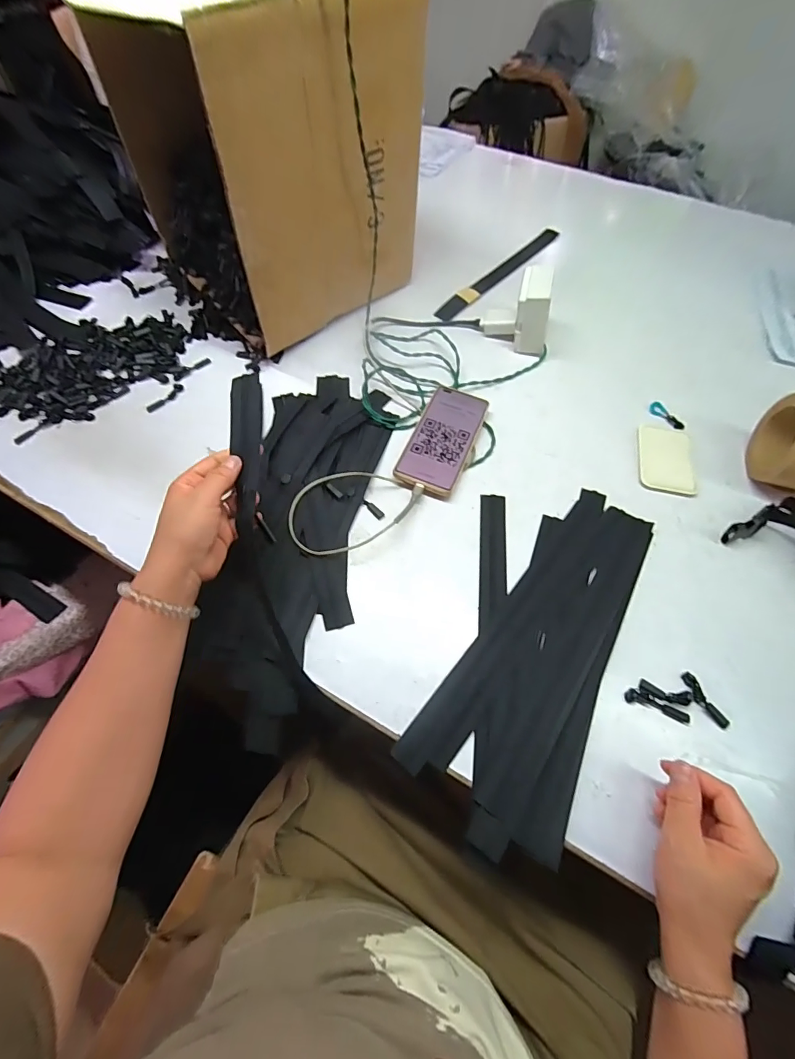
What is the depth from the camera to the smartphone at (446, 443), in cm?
57.0
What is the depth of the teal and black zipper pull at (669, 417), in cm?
60.8
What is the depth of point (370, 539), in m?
0.495
